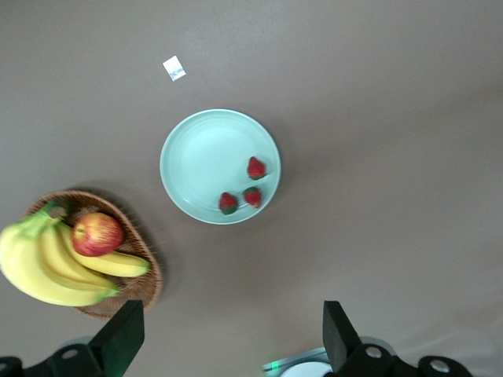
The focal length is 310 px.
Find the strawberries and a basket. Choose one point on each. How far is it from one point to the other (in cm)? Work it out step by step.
Strawberries: at (229, 203), depth ≈ 52.1 cm
Basket: at (149, 275), depth ≈ 57.2 cm
Difference in the image plane ≈ 20.6 cm
Depth difference = 57.2 − 52.1 = 5.1 cm
Distance = √(difference in the image plane² + depth difference²) = √(20.6² + 5.1²) = 21.2 cm
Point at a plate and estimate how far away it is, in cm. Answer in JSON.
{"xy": [200, 156], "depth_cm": 51.4}
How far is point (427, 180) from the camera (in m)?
0.546
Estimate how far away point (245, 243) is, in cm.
57.8
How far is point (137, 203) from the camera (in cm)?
54.3
